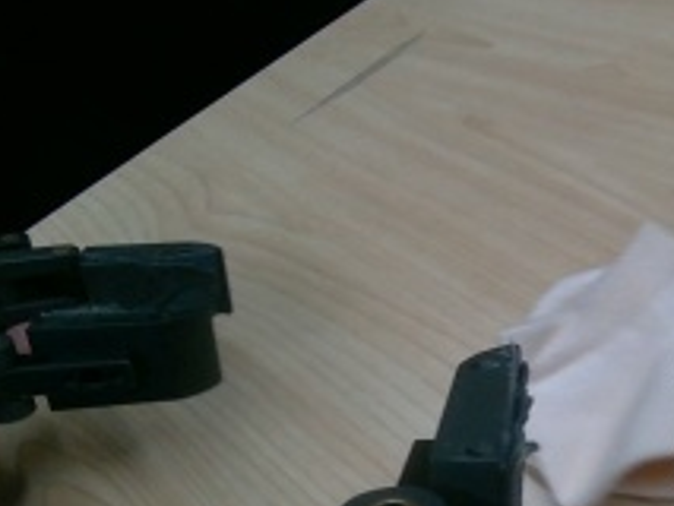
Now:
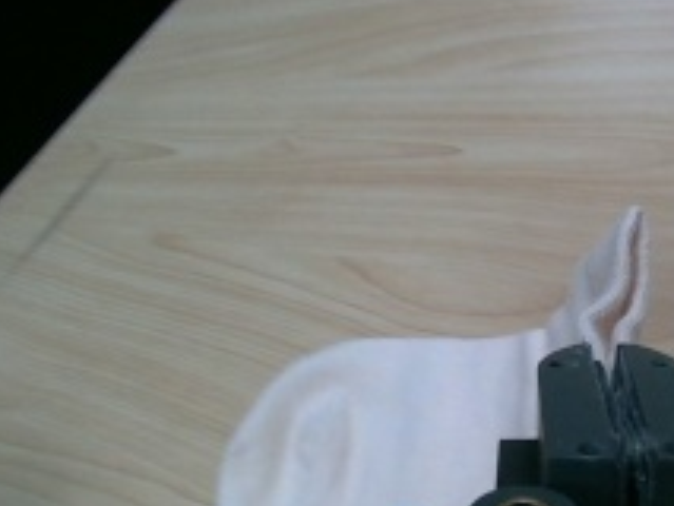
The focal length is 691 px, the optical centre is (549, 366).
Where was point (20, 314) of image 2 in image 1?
[317, 151]
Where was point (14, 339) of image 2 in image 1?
[309, 172]
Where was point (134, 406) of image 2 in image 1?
[435, 265]
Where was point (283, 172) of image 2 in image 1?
[612, 92]
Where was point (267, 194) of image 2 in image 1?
[593, 108]
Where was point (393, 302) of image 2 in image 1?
out of view
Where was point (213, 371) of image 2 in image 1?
[525, 255]
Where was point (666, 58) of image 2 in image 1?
out of view
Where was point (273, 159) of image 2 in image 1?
[601, 78]
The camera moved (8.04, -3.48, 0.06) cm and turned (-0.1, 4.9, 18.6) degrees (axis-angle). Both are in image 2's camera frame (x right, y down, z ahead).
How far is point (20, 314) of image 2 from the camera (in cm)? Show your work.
In image 1: (317, 151)
Lens distortion: small
Without the rotation = (317, 151) rotated by (0.1, -4.9, -18.6) degrees = (190, 240)
Parallax in x = 190 − 20 = 170 px
Pixels from centre = 190 − 549 = -359 px
Depth = (focal length × move right − pixels from centre × move ahead) ÷ parallax = (691 × 8.04 − (-359) × 0.06) ÷ 170 = (5555.64 − (-21.54)) ÷ 170 = 5577.18 ÷ 170 = 32.8 cm
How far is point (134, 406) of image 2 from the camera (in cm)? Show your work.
In image 1: (435, 265)
Lens distortion: small
Without the rotation = (435, 265) rotated by (0.1, -4.9, -18.6) degrees = (347, 314)
Parallax in x = 347 − 134 = 213 px
Pixels from centre = 347 − 549 = -202 px
Depth = (focal length × move right − pixels from centre × move ahead) ÷ parallax = (691 × 8.04 − (-202) × 0.06) ÷ 213 = (5555.64 − (-12.12)) ÷ 213 = 5567.76 ÷ 213 = 26.1 cm
